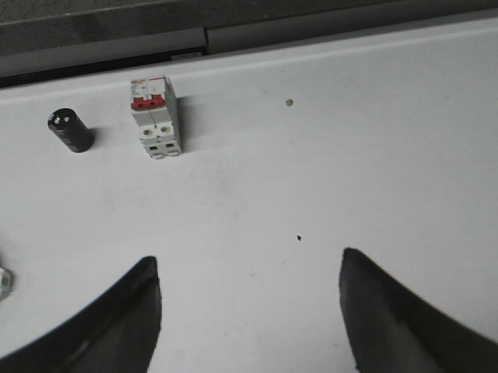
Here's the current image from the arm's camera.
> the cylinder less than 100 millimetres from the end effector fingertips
no
